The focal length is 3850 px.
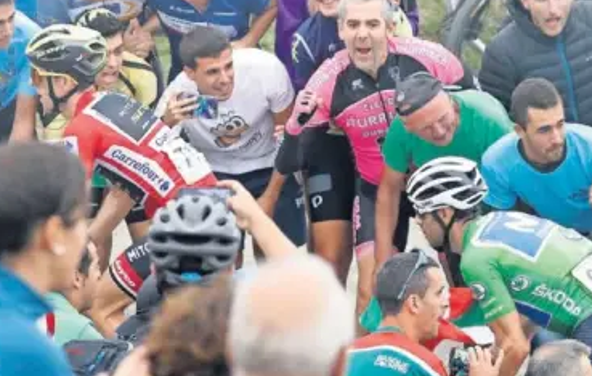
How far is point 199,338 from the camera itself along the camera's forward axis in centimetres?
782

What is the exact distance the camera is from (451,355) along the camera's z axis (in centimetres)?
1523

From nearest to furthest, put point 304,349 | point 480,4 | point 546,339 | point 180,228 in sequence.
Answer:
1. point 304,349
2. point 180,228
3. point 546,339
4. point 480,4

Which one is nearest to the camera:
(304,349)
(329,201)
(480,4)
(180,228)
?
(304,349)

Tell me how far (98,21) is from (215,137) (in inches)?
34.0

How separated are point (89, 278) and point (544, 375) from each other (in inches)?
95.8

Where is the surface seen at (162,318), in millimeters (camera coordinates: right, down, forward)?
(-271, 267, 7854)

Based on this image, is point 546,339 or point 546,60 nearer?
point 546,339

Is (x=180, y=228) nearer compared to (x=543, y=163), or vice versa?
(x=180, y=228)

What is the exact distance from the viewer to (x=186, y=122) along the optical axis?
63.3 feet

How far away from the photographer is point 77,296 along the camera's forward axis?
15.0m

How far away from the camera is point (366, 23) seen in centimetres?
1816

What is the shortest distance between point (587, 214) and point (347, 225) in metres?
2.14

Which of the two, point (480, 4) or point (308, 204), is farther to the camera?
point (480, 4)

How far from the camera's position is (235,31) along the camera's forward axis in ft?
68.5

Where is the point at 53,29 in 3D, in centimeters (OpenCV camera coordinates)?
(-114, -74, 1809)

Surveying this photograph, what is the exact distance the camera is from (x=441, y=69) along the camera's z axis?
60.5 feet

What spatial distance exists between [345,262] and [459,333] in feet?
16.3

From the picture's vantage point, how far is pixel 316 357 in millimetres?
7004

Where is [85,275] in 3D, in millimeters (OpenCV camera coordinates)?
(-801, 333, 14697)

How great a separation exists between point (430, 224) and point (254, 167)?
3128mm

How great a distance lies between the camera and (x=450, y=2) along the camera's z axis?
26.7 metres

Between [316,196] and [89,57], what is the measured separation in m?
1.77
